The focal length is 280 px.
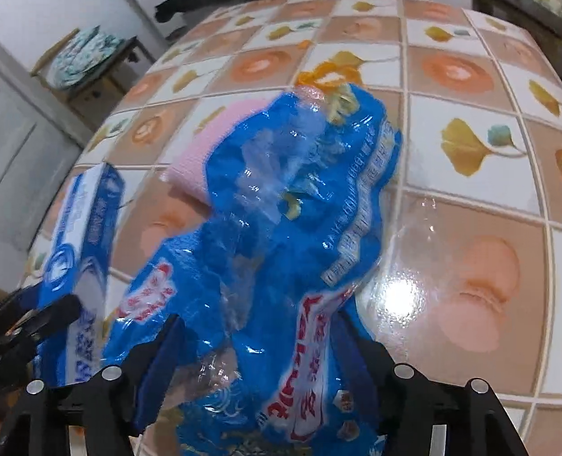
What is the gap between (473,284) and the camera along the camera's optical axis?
10.6 centimetres

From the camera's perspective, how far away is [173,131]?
0.754 feet

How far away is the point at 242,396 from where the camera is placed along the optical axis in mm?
87

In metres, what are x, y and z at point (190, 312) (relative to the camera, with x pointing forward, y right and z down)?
(0.112, -0.039, 0.036)

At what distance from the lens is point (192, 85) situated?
26.5cm

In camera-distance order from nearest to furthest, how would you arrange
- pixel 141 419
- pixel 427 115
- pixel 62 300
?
pixel 141 419, pixel 62 300, pixel 427 115

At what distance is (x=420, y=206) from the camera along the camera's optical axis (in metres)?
0.132

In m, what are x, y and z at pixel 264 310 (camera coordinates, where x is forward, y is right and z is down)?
(0.097, -0.006, 0.030)

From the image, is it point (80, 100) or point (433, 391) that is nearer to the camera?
point (433, 391)

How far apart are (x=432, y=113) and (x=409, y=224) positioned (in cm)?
9.2

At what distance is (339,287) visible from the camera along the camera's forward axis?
0.104 meters

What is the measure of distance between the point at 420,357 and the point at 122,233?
0.211 m

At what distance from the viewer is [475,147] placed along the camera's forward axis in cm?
13.8

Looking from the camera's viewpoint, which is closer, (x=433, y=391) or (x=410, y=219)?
(x=433, y=391)

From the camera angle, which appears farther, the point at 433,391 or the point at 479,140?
the point at 479,140

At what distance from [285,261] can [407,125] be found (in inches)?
5.03

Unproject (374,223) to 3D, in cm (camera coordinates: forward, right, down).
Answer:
(11.6, 4.1, -0.3)

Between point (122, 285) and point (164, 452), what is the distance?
114 millimetres

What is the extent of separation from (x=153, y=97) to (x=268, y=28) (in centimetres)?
17.1

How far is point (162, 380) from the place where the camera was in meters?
0.075

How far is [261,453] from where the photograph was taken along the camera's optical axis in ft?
0.274

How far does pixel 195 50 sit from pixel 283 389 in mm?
412

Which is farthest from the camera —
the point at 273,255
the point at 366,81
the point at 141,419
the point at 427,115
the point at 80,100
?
the point at 80,100
